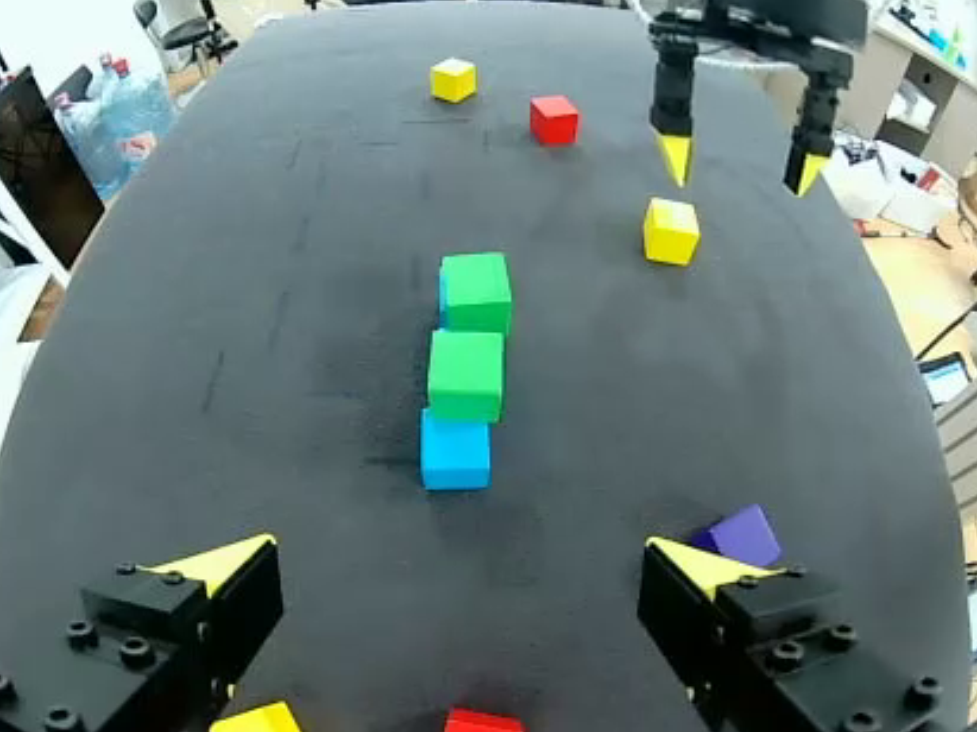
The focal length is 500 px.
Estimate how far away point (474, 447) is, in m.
0.218
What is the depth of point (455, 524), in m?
0.230
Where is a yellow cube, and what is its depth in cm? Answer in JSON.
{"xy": [669, 226], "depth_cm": 28.8}
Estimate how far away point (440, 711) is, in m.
0.182
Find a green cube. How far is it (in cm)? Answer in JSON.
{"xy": [464, 357], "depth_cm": 20.9}
